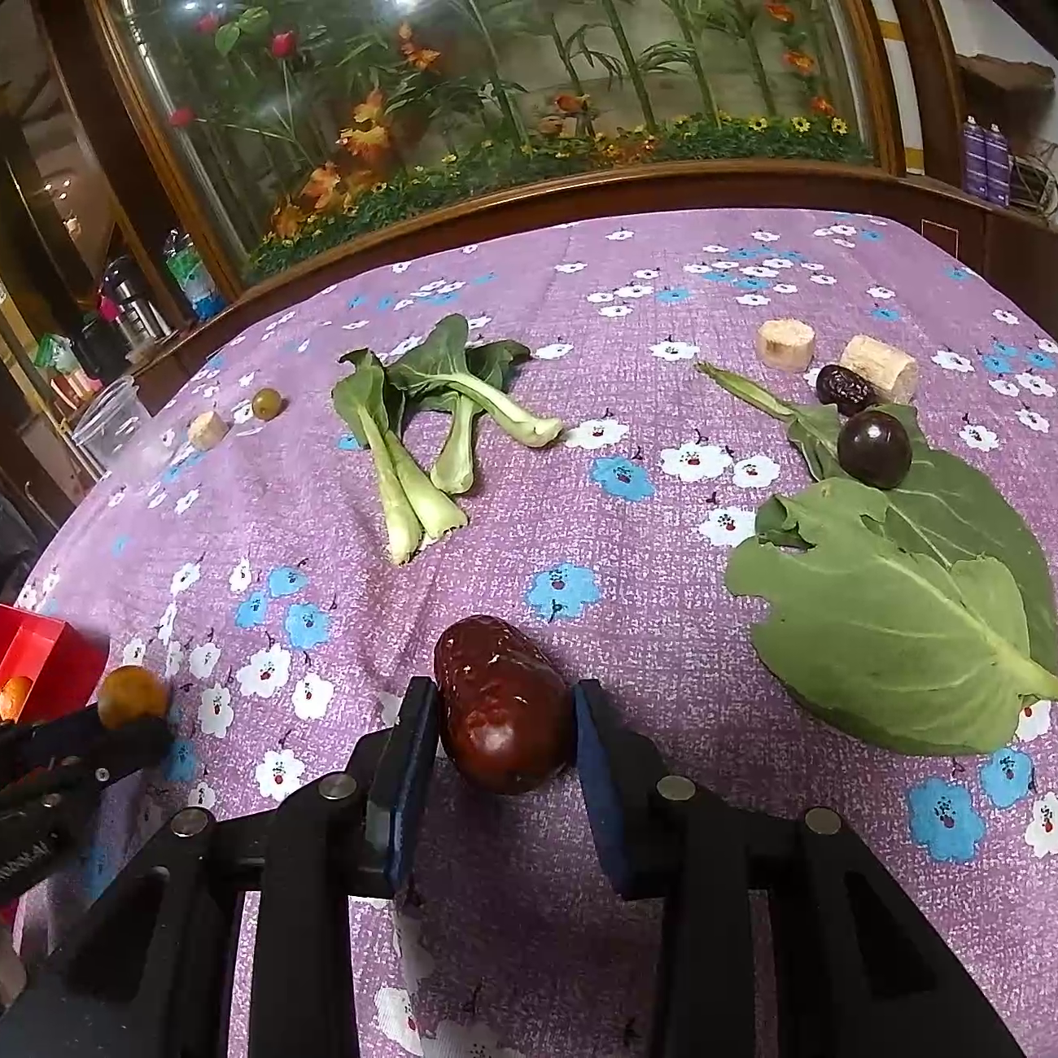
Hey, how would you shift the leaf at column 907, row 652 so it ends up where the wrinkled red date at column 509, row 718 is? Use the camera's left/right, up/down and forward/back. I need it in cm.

left by 10.5 centimetres, then down by 0.9 centimetres, then forward by 0.5 centimetres

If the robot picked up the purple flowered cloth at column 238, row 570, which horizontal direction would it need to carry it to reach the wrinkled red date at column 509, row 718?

right

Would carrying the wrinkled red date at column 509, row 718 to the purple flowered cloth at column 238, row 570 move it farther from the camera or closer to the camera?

farther

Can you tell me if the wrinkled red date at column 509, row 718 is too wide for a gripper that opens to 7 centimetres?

no

